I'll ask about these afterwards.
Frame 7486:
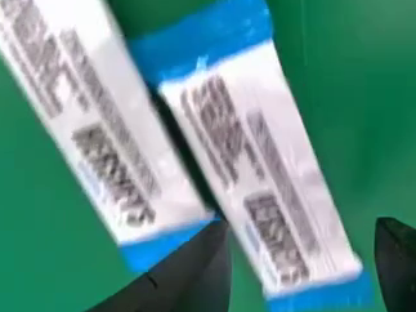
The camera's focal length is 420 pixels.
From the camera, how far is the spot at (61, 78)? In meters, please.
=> 0.106
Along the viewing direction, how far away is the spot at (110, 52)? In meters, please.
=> 0.102
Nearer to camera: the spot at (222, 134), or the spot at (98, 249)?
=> spot at (222, 134)
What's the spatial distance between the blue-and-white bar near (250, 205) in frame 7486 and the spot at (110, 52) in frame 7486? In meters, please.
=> 0.052
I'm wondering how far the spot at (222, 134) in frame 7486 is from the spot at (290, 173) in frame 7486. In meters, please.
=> 0.020
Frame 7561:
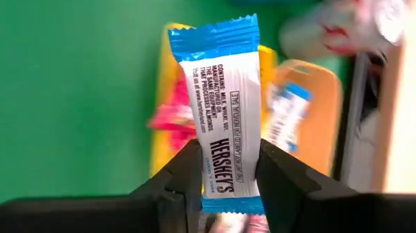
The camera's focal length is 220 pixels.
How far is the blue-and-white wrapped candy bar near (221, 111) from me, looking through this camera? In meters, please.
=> 0.090
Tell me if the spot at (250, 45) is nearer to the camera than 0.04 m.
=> No
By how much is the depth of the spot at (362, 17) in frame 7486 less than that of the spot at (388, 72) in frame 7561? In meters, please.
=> 0.340
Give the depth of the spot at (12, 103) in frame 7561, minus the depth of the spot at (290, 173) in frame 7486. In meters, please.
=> 0.083
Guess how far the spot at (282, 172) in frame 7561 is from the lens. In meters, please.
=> 0.072
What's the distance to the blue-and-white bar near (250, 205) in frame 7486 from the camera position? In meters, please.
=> 0.114
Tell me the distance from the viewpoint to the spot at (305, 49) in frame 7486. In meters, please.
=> 0.102
